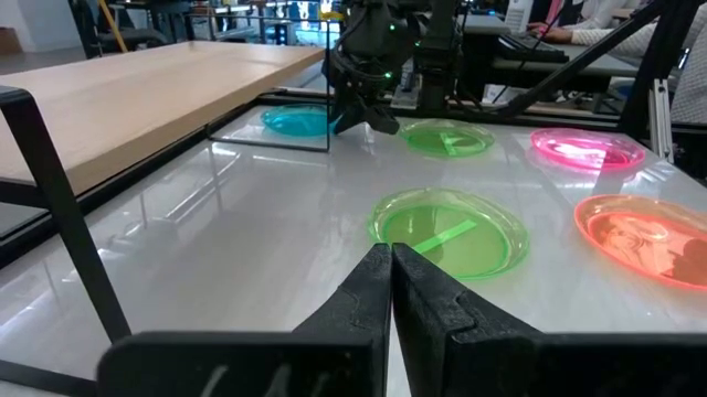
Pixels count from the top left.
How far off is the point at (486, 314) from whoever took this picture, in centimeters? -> It's about 6.2 centimeters away.
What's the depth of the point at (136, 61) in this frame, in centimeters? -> It's about 36.6 centimeters away.
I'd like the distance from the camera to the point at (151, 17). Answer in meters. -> It's 3.585 meters away.
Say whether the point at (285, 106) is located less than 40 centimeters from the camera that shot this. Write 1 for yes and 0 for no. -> 0
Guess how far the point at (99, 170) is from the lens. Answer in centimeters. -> Looks like 17.0 centimeters.
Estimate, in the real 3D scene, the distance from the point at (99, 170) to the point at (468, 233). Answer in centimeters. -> Just about 32.0 centimeters.
